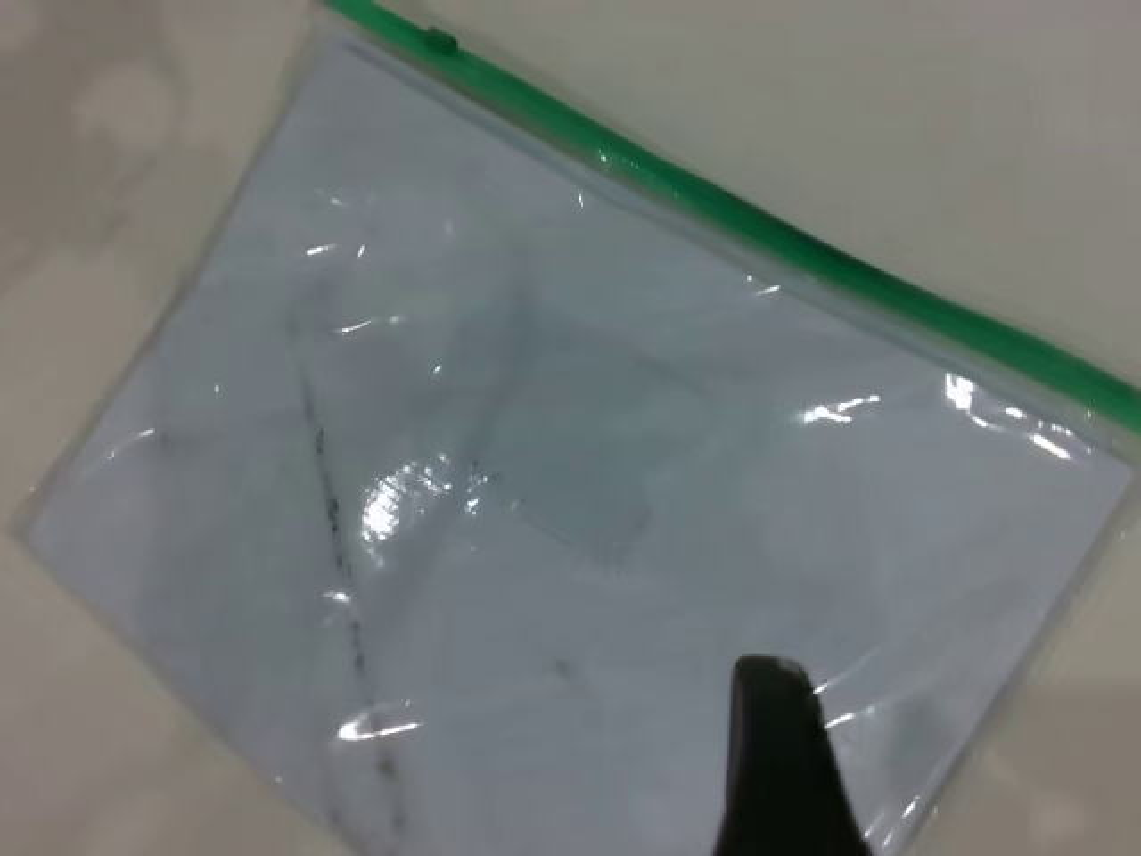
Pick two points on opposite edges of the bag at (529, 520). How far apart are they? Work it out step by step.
Actual size ≈ 31.0 cm
Edges: (147, 339), (978, 734)
Apparent size = √((978 − 147)² + (734 − 339)²) = 920 px
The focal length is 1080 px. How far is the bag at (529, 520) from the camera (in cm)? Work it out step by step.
Distance from the camera = focal length × actual size / apparent size = 1080 × 31.0 / 920 = 36.4 cm
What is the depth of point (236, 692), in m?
0.359
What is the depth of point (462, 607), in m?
0.342
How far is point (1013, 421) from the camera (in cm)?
30.7
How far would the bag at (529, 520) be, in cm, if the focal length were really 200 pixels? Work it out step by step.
Distance from the camera = focal length × actual size / apparent size = 200 × 31.0 / 920 = 6.7 cm
